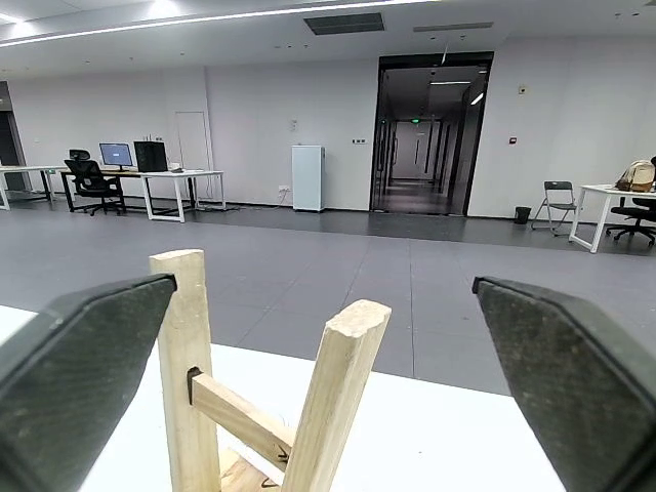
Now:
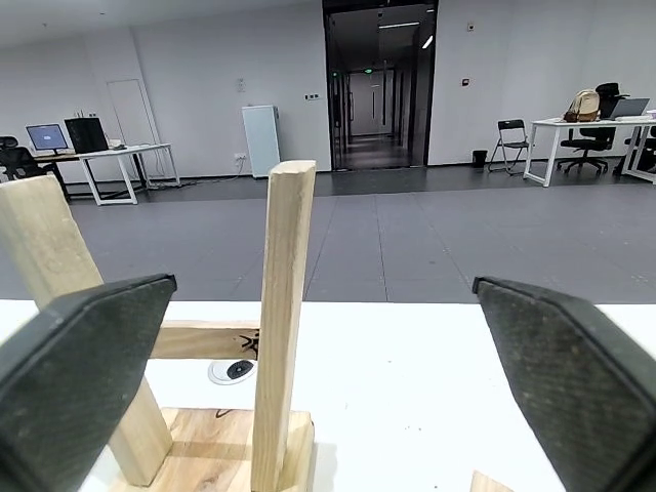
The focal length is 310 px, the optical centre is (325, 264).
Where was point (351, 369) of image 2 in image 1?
[379, 454]
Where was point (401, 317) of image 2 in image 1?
[434, 399]
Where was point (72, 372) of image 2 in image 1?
on the gripper
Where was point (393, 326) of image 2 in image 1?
[424, 409]
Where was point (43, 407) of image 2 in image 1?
on the gripper
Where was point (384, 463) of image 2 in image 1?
out of view
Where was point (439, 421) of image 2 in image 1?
out of view
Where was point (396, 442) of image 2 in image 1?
out of view
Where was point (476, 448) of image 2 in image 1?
out of view
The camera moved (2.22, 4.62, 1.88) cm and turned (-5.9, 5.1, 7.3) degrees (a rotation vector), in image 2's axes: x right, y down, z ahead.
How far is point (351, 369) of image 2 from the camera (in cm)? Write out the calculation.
Match in image 1: (379, 454)
Lens distortion: small
Without the rotation = (379, 454) rotated by (5.9, -5.1, -7.3) degrees = (369, 404)
Parallax in y = 404 - 369 = 35 px
Pixels from centre = 404 - 264 = 140 px
Depth = (focal length * move down - pixels from centre * move ahead) / parallax = (310 * 4.62 - 140 * 1.88) / 35 = (1432.2 - 263.2) / 35 = 1169 / 35 = 33.4 cm
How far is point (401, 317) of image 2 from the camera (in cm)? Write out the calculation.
Match in image 1: (434, 399)
Lens distortion: small
Without the rotation = (434, 399) rotated by (5.9, -5.1, -7.3) degrees = (414, 347)
Parallax in y = 347 - 317 = 30 px
Pixels from centre = 347 - 264 = 83 px
Depth = (focal length * move down - pixels from centre * move ahead) / parallax = (310 * 4.62 - 83 * 1.88) / 30 = (1432.2 - 156.04) / 30 = 1276.16 / 30 = 42.5 cm
